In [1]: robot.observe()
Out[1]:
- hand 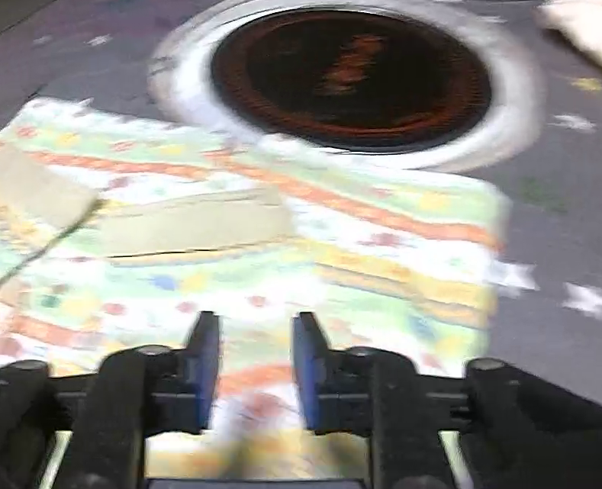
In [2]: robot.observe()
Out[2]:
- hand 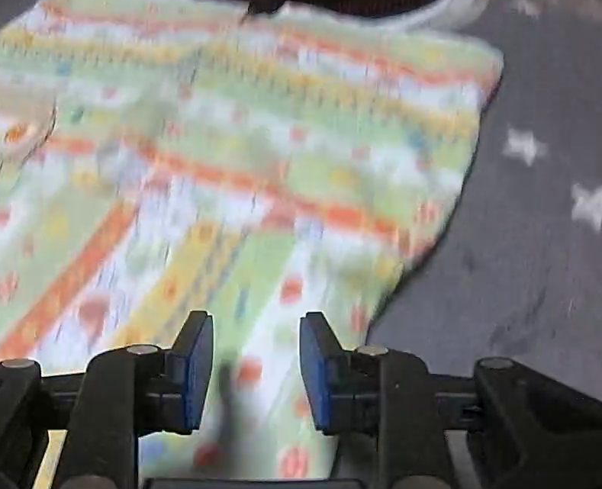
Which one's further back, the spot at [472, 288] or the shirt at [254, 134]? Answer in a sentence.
Ranking the spot at [472, 288] and the shirt at [254, 134] by depth, the farther comes out as the shirt at [254, 134].

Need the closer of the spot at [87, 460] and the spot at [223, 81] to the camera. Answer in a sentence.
When the spot at [87, 460] and the spot at [223, 81] are compared by distance to the camera, the closer is the spot at [87, 460].

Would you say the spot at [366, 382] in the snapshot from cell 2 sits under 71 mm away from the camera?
No.

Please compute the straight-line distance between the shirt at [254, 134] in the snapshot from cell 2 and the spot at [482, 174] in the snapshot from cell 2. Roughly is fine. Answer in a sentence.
distance from the shirt at [254, 134] in the snapshot from cell 2 to the spot at [482, 174] in the snapshot from cell 2 is roughly 117 mm

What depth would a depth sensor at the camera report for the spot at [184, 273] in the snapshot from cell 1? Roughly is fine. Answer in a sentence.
The spot at [184, 273] in the snapshot from cell 1 has a depth from the camera of 273 mm.

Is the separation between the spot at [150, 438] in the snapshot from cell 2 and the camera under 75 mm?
No.

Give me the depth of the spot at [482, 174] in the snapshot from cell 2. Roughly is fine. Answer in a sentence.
The z-distance from the camera to the spot at [482, 174] in the snapshot from cell 2 is 273 mm.

